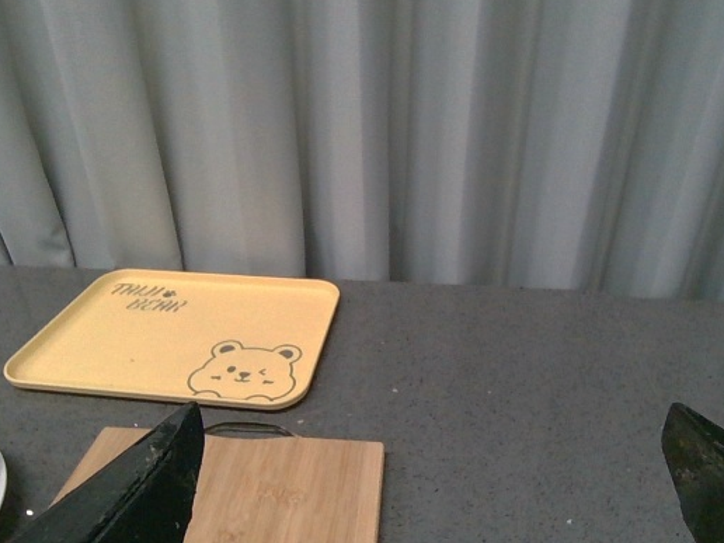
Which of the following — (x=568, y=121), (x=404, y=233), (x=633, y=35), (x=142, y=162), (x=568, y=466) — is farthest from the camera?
(x=404, y=233)

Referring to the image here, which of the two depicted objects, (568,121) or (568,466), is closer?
(568,466)

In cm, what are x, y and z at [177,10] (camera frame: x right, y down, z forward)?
(-19.2, -27.1, 59.2)

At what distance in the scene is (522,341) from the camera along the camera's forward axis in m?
0.60

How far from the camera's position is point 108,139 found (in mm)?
640

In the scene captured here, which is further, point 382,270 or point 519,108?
point 382,270

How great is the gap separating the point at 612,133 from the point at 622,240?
0.15 metres

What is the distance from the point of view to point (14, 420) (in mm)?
506

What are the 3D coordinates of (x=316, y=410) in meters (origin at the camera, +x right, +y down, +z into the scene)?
(-0.042, 0.128, 0.510)

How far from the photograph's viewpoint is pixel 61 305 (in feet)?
2.23

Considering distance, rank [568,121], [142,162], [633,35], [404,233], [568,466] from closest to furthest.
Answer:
[568,466] < [633,35] < [568,121] < [142,162] < [404,233]

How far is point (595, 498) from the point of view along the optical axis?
41.6 centimetres

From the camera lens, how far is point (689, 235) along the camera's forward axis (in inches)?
26.05

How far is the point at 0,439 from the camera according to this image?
0.49 m

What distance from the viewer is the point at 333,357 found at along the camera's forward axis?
1.910ft

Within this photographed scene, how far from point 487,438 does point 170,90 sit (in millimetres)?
506

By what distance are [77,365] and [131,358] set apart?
5.2 cm

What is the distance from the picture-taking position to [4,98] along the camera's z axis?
2.140ft

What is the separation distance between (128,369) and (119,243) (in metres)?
0.22

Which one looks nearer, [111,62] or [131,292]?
[111,62]

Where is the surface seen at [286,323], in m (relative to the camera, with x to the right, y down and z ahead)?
(-0.085, 0.059, 0.635)

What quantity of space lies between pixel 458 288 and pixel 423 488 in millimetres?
329

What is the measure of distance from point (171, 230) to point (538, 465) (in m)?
0.52
